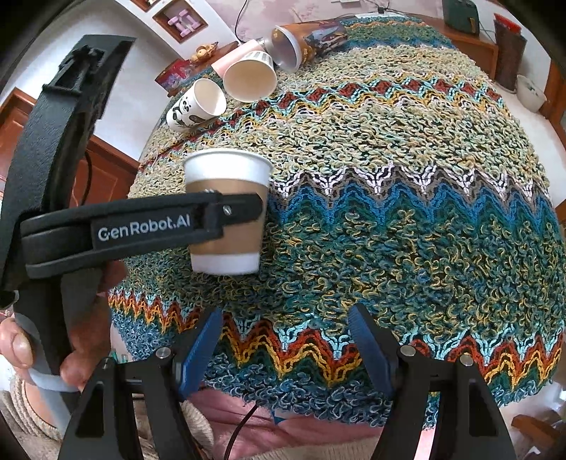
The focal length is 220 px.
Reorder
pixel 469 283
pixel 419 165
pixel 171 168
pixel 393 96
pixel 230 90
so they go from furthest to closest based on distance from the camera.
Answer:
pixel 171 168 → pixel 230 90 → pixel 393 96 → pixel 419 165 → pixel 469 283

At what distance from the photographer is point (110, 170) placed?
158.8 centimetres

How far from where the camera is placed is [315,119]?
20.7cm

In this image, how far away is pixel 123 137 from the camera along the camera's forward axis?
5.218ft

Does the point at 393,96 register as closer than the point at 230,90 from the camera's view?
Yes

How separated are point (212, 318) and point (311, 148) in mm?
174

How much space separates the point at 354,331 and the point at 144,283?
0.29 metres

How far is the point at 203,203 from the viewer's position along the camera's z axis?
0.08 metres

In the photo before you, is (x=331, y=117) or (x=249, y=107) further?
(x=249, y=107)

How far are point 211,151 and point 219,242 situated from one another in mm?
60

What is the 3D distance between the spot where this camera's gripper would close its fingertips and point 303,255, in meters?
0.06

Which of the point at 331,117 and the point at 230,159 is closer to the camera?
the point at 230,159

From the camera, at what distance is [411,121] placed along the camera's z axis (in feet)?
0.51

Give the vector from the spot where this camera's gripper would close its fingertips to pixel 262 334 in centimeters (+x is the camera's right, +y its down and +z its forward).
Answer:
(-2.1, 3.5, 4.6)

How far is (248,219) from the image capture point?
5.28 inches

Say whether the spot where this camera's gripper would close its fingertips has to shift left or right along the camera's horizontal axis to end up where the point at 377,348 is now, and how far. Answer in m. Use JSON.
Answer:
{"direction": "right", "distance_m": 0.036}

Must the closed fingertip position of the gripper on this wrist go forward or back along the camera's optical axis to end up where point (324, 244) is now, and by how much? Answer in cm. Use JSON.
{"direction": "forward", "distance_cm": 4.1}

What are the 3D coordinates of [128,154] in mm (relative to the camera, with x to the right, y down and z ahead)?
(-1675, -1011, 1701)

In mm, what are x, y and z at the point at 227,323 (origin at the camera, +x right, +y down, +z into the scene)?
(-55, 68, 190)

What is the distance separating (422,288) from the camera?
13.0 cm

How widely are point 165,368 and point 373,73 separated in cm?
33.7

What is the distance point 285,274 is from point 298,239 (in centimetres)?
3.0

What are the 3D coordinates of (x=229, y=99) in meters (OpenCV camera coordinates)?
(-0.095, -0.251, 0.291)

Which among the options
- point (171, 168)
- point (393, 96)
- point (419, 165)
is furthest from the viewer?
point (171, 168)

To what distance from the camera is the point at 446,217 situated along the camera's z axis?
0.435 feet

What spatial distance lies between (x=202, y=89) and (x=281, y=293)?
1.010ft

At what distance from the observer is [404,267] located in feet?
0.46
